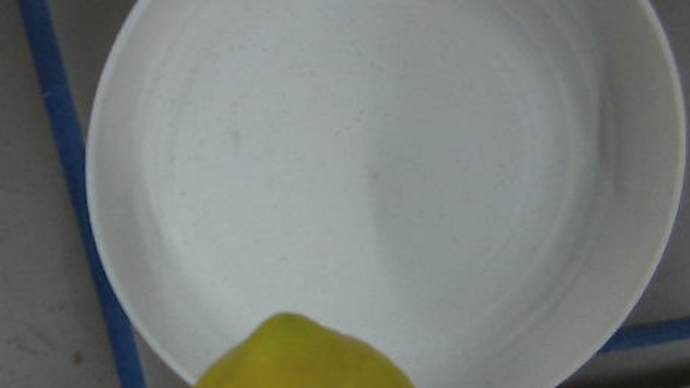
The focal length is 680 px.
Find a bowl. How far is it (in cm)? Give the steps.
Pixel: (389, 115)
Edges: (97, 91), (681, 176)
Apparent span = √((681 - 97)² + (176 - 91)²) = 590 px
True span ≈ 21.7 cm
Depth = focal length × true span / apparent span = 680 × 21.7 / 590 = 25.0 cm
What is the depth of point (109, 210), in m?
0.25
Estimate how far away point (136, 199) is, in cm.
25.3
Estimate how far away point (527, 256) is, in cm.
27.3
